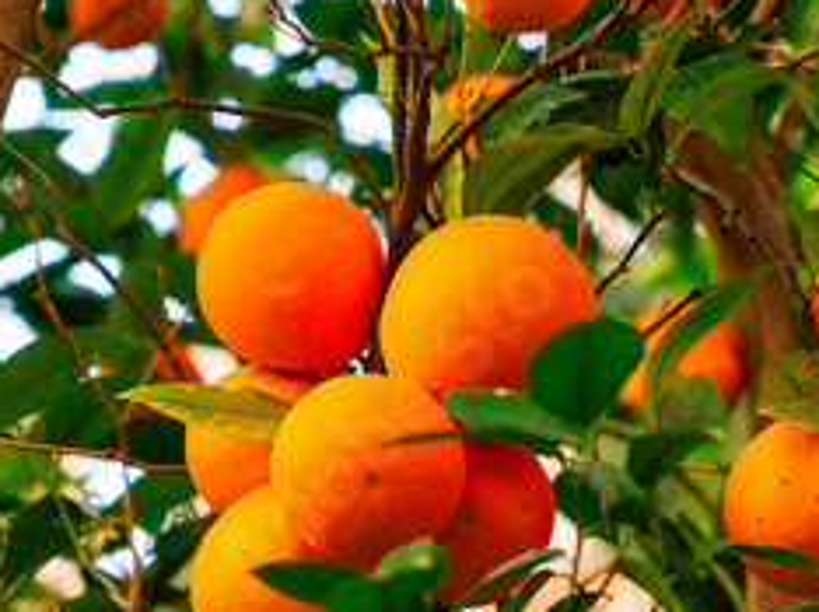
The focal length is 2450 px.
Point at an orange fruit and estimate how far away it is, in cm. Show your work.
Position in the image: (481, 302)
Endpoints: (383, 351), (575, 260)
Size in pixels = √((575 − 383)² + (351 − 260)²) = 212 px
Physical size ≈ 7.8 cm
Distance = focal length × physical size ÷ size in pixels = 2450 × 7.8 ÷ 212 = 90.1 cm
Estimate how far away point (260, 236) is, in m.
0.934
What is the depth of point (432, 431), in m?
0.854
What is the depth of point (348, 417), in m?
0.861
